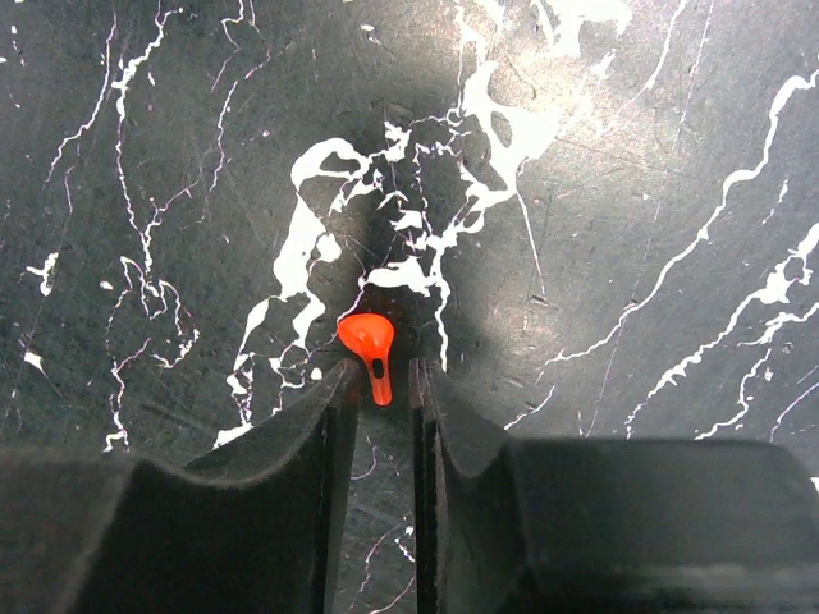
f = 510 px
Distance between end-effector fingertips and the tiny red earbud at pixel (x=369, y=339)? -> 0.4 in in a straight line.
